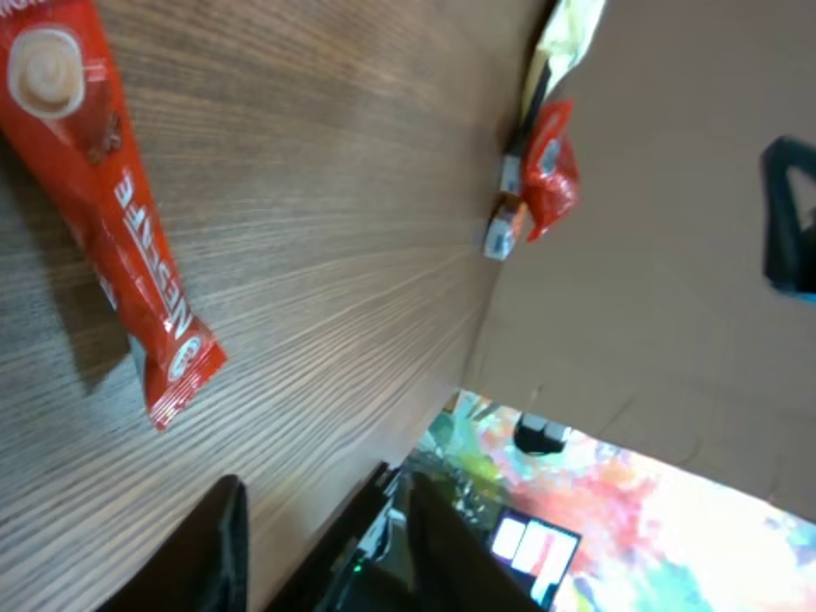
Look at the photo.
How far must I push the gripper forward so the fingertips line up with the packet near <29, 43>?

4.1 centimeters

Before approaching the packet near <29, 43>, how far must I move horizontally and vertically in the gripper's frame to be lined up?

5.4 centimeters left; 7.2 centimeters up

